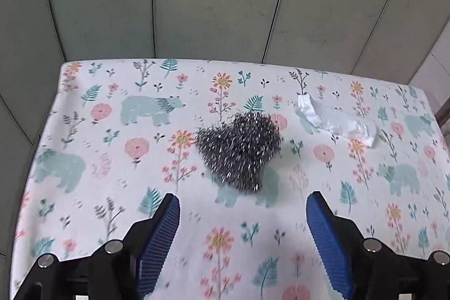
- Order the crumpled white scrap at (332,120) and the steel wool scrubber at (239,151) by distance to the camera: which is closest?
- The steel wool scrubber.
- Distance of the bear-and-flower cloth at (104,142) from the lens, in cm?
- 20.3 centimetres.
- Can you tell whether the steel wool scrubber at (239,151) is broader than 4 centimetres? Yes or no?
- Yes.
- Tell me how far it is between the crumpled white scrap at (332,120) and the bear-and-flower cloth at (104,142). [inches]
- 8.9 inches.
